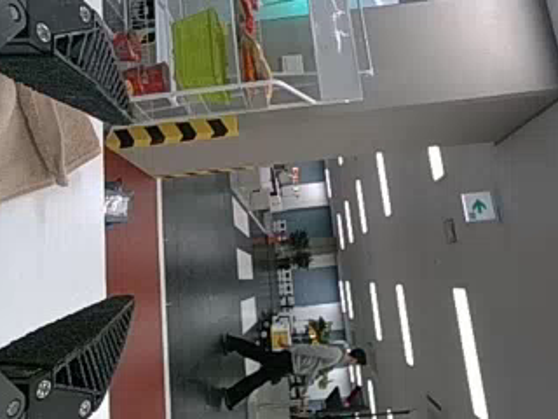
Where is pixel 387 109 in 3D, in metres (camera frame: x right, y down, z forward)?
(0.628, -0.578, 2.173)

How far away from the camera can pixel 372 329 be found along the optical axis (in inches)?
329.03

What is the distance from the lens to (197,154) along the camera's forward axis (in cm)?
259.2

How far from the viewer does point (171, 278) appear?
3180mm

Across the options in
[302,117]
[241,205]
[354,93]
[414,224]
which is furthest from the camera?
[241,205]

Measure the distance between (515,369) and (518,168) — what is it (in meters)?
1.601

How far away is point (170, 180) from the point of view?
3441 millimetres

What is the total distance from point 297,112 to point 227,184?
14.100 feet

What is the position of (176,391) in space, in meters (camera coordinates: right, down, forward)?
(-0.807, 1.443, 2.987)

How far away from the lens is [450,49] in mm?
2203

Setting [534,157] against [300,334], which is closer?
[534,157]

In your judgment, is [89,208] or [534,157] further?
[534,157]

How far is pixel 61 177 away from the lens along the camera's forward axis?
0.399m

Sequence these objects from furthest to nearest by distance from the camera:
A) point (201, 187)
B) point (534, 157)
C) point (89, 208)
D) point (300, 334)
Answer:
point (300, 334)
point (201, 187)
point (534, 157)
point (89, 208)

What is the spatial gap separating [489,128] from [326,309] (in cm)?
759.6

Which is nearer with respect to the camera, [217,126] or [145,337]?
[217,126]

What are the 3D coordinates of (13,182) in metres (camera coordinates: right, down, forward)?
(-0.263, -0.027, 0.372)

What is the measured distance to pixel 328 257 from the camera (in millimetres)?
9669

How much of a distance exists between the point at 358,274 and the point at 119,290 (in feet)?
22.674

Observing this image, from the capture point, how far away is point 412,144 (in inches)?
109.13

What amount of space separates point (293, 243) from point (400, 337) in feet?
12.083

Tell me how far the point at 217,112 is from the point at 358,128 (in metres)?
1.023

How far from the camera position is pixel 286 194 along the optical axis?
9.874m
